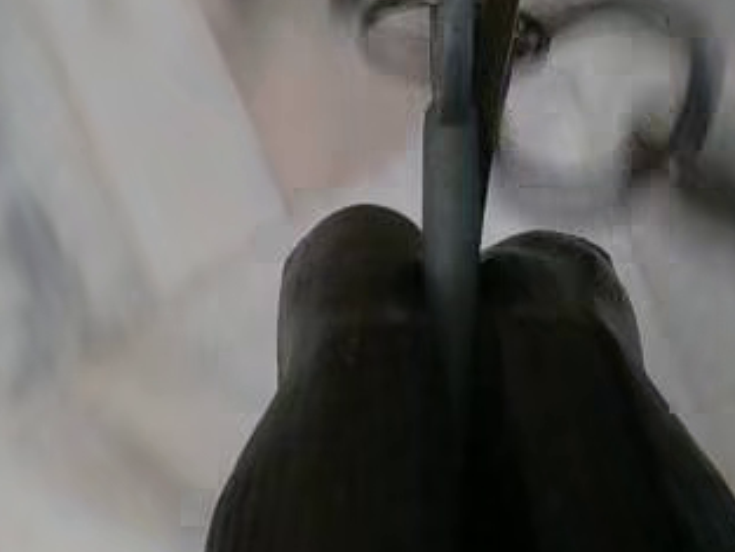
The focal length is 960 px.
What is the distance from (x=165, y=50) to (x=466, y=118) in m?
0.715

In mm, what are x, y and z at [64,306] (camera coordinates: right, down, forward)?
(-233, 23, 733)

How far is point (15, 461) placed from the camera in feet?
2.362

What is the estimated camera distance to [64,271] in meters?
0.737

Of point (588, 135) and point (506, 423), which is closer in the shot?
point (506, 423)

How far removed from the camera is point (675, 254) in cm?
67.8

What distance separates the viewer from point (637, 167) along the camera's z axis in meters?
0.689

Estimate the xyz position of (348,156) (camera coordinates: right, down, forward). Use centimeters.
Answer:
(-1.5, -9.1, 72.0)

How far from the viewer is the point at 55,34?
0.772 m

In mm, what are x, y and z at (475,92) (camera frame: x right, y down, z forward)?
(10, -17, 86)

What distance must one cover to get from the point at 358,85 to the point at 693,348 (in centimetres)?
31.3

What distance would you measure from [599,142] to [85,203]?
15.64 inches

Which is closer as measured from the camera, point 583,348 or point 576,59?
point 583,348

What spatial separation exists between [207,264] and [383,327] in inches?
26.05

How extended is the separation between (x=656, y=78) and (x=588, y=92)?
0.051m

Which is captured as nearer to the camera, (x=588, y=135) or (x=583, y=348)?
(x=583, y=348)

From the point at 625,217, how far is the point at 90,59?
440mm

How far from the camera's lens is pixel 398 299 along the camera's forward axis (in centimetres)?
7.9

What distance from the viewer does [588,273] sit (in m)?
0.083

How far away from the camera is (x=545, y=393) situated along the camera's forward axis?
67 millimetres

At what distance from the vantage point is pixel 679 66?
696 mm
